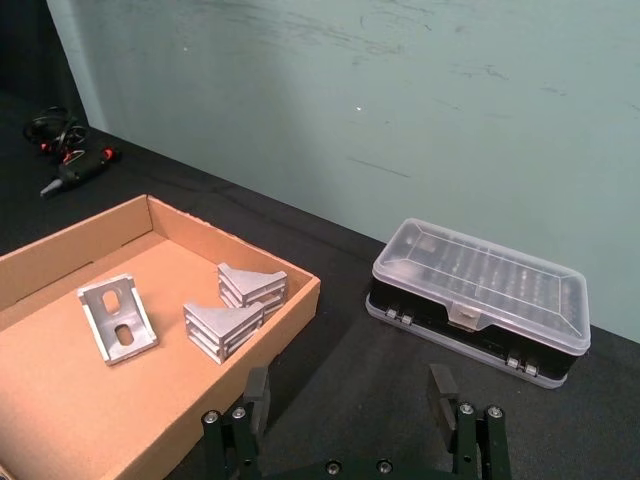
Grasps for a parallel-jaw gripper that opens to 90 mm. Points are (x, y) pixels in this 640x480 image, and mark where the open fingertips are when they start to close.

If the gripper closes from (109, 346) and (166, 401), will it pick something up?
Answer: No

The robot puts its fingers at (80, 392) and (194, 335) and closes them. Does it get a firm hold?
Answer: No

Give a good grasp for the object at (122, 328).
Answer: [[71, 331], [154, 299]]

